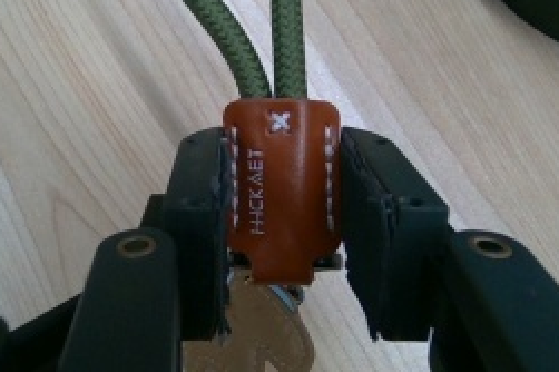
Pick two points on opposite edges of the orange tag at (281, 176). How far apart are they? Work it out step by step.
Actual size ≈ 3.7 cm
Opposite edges: (281, 99), (281, 284)
Size in pixels = 284 − 99 = 185 px
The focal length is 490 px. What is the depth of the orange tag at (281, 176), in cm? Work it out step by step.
Distance = focal length × actual size ÷ size in pixels = 490 × 3.7 ÷ 185 = 9.8 cm
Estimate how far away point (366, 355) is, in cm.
16.7
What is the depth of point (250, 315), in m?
0.159
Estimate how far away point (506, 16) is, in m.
0.188
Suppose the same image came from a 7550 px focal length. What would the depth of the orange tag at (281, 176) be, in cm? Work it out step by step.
Distance = focal length × actual size ÷ size in pixels = 7550 × 3.7 ÷ 185 = 151.0 cm
